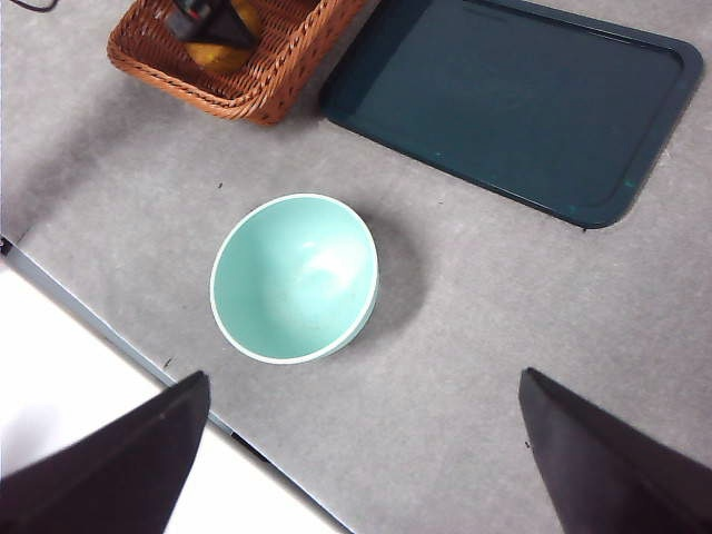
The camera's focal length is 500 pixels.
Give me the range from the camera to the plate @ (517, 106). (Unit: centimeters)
39.4 centimeters
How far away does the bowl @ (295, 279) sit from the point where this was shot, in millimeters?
396 millimeters
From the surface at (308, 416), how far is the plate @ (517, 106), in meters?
0.285 meters
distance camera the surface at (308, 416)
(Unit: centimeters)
35.9 centimeters
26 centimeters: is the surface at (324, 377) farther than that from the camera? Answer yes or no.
yes
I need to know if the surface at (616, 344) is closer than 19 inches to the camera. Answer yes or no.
yes
